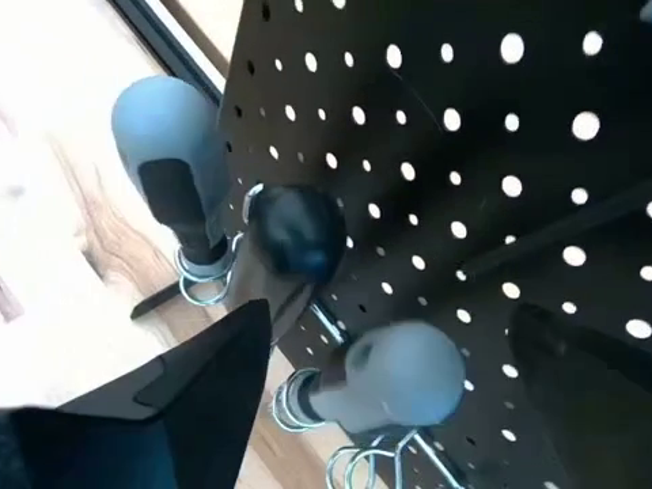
How much distance separates the camera from the spot at [280, 300], in centimeters?
12.4 centimeters.

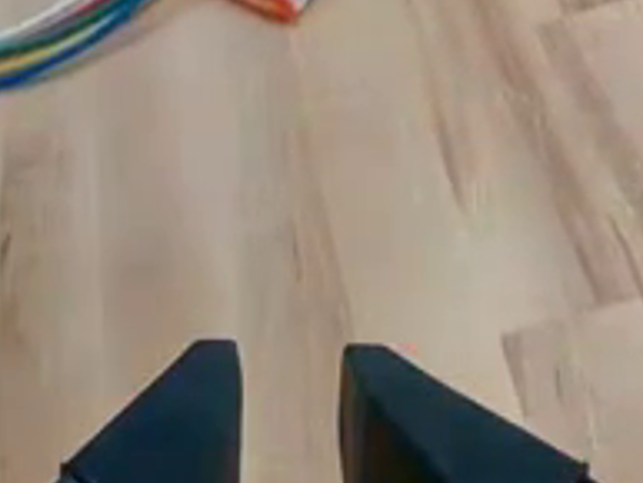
How much distance separates the camera from the spot at [88, 201], in centimeters?
42.6 centimeters.

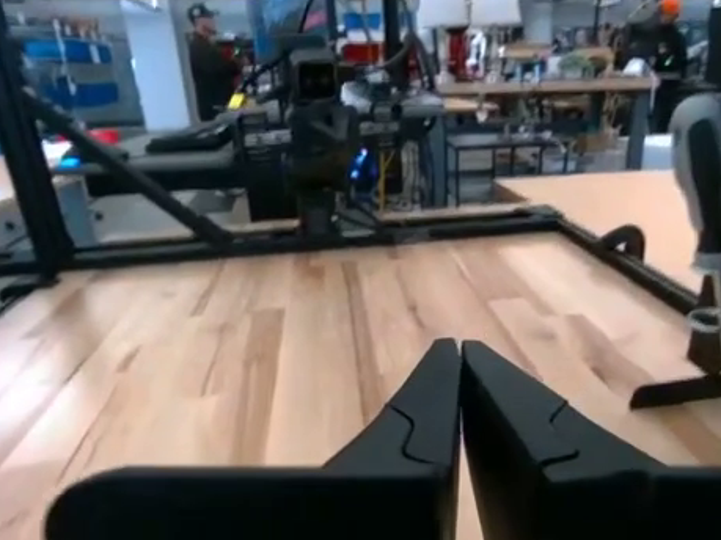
How much distance separates the camera from the spot at [294, 62], in centimeters?
55.7 centimeters.

